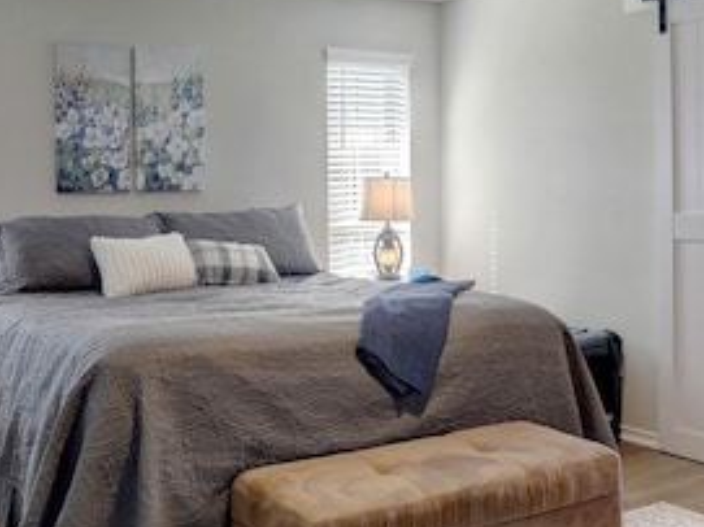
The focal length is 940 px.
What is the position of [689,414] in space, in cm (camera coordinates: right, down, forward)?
(160, 71, 463)

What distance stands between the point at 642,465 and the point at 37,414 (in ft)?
9.18

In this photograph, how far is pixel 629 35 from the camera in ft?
15.6

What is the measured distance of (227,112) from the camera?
5216mm

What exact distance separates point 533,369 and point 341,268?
2389mm

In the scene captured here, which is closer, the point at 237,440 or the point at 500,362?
the point at 237,440

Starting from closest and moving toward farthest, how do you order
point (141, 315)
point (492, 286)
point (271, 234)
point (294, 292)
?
point (141, 315) → point (294, 292) → point (271, 234) → point (492, 286)

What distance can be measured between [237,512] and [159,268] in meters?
1.61

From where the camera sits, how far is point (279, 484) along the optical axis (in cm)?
276

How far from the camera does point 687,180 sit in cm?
456

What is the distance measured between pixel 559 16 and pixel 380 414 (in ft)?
9.50

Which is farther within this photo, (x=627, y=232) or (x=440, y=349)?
(x=627, y=232)

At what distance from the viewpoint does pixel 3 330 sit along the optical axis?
363 centimetres

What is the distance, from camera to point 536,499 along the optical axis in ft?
9.61

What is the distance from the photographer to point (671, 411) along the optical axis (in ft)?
15.4

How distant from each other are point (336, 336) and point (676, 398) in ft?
7.37

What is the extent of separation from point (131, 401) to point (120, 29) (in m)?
2.72

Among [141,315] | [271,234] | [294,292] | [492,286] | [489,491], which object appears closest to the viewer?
[489,491]

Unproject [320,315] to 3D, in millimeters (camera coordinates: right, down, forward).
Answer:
(-113, 178, 3351)

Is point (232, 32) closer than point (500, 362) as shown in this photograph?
No

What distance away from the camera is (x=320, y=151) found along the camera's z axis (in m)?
5.58

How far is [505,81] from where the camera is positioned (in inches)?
218

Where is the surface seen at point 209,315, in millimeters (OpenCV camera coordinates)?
(-508, 179, 3342)
